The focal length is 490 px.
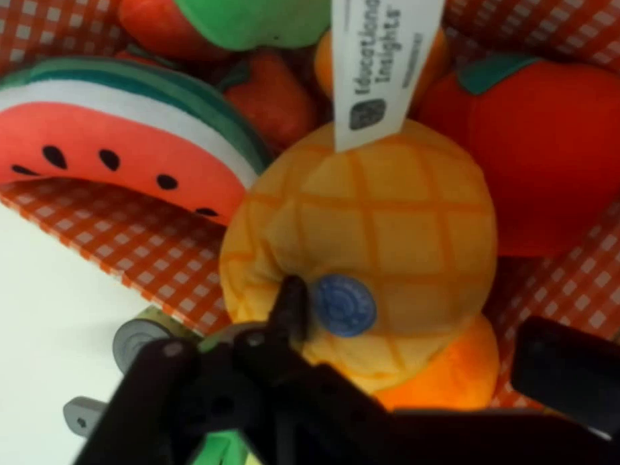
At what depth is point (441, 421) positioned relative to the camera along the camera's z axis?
94 millimetres

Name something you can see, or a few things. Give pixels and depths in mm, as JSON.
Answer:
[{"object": "bright-orange plush toy", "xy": [453, 372], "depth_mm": 197}]

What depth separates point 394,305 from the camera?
15.1 centimetres

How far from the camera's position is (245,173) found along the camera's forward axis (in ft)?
0.61

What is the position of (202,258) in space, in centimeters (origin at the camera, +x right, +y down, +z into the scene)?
(-5.0, 1.2, 22.7)

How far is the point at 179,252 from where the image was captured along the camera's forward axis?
22.4cm

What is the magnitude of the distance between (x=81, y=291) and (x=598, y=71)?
326 mm

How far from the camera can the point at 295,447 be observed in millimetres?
100

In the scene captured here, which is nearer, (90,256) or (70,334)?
(90,256)

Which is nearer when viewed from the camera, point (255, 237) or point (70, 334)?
point (255, 237)

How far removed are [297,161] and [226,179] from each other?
3.8 centimetres

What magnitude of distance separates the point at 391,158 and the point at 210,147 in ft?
0.23

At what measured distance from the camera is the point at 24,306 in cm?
36.3

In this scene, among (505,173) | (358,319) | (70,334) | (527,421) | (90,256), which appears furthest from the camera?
(70,334)

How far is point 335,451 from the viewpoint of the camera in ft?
0.27

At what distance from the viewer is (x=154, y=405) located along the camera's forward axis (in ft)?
0.31

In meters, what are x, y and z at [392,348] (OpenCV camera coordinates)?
(0.026, 0.037, 0.154)

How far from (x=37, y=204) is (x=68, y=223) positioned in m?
0.02
